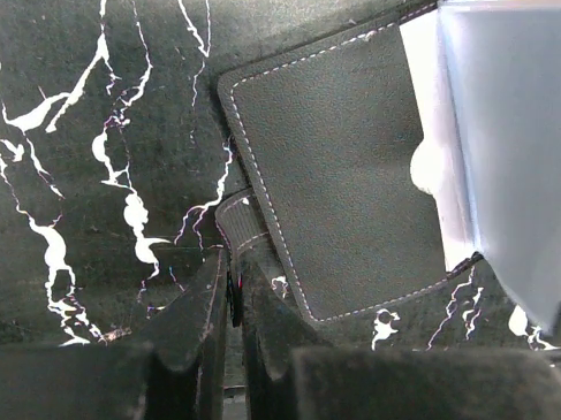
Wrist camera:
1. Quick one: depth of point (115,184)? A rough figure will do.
Depth: 15 centimetres.
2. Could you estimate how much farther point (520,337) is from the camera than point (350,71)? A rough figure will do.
Close to 7 centimetres.
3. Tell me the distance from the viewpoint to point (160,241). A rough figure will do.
Roughly 17 centimetres from the viewpoint.
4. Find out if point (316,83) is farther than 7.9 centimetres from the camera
yes
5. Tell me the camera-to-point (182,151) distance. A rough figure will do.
I'd estimate 15 centimetres.
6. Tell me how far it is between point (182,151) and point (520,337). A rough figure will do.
Close to 18 centimetres.
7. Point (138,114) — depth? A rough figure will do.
Its depth is about 15 centimetres.
